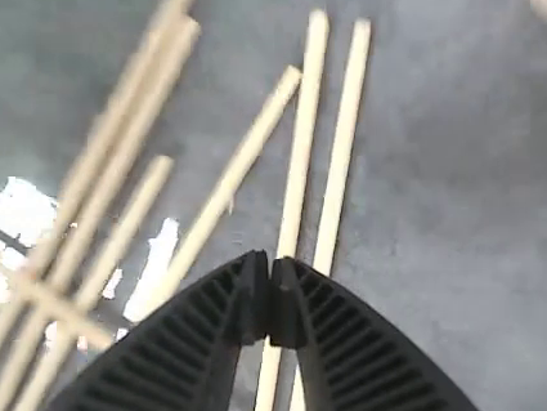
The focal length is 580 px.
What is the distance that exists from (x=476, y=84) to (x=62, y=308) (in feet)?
0.467

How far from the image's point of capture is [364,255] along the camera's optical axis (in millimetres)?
177

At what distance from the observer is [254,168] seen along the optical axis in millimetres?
174

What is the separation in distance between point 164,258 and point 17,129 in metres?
0.058

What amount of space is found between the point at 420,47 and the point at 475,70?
0.057 ft

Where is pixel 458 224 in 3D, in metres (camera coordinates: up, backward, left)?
(-0.006, -0.172, -0.056)

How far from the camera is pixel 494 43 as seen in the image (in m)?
0.158

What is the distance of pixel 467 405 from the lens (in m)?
0.085

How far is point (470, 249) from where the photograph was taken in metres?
0.174

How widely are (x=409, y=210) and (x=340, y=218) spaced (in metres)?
0.021

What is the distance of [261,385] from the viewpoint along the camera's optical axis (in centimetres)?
18.9

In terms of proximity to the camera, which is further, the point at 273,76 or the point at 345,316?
the point at 273,76

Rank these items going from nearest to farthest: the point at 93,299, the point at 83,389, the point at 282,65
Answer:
the point at 83,389 → the point at 282,65 → the point at 93,299

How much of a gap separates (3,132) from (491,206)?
0.147 m

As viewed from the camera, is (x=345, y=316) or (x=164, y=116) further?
(x=164, y=116)

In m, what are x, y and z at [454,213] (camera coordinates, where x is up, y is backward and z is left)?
(-0.002, -0.172, -0.055)

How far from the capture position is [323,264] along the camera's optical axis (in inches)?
7.01

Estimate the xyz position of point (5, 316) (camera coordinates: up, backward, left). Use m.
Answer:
(-0.034, -0.191, 0.083)

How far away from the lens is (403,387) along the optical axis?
0.296 feet

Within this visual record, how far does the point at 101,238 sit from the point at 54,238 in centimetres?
1.3

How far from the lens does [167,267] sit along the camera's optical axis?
184mm

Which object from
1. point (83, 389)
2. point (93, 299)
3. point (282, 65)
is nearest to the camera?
point (83, 389)
